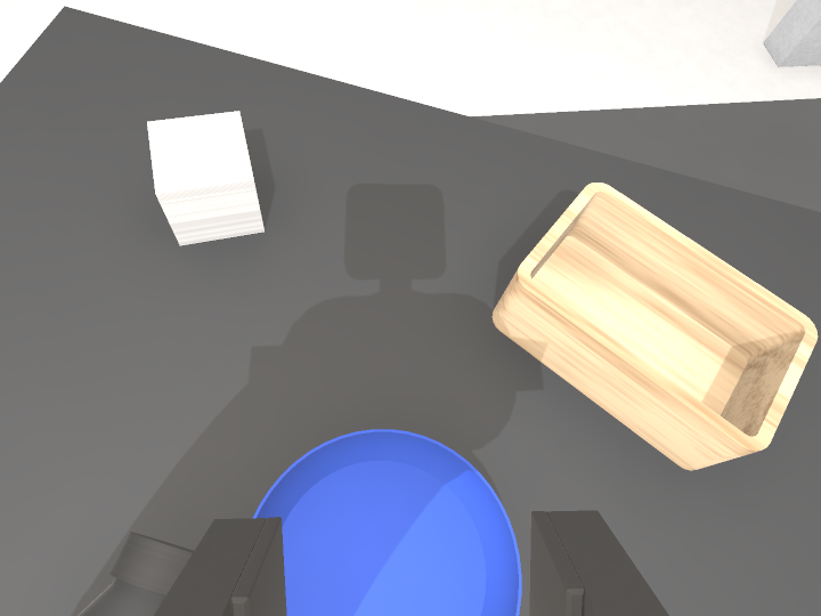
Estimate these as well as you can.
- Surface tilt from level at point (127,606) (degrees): 26
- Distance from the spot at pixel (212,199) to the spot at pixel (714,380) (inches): 10
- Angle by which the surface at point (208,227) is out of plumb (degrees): 0
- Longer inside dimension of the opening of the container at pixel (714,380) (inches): 4
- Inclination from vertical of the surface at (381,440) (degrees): 23
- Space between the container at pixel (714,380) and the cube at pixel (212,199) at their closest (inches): 5
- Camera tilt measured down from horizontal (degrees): 63
